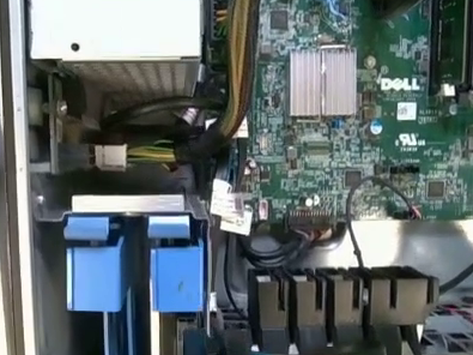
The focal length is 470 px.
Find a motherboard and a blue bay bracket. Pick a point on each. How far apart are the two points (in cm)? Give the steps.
Motherboard: pixel (378, 82), depth ≈ 31.8 cm
Blue bay bracket: pixel (176, 253), depth ≈ 18.9 cm
Difference in the image plane ≈ 17.0 cm
Depth difference = 31.8 - 18.9 = 12.9 cm
Distance = sqrt(difference in the image plane^2 + depth difference^2) = sqrt(17.0^2 + 12.9^2) = 21.3 cm
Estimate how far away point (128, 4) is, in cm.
17.0
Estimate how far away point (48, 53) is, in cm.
17.2
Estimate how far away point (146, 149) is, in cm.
24.9
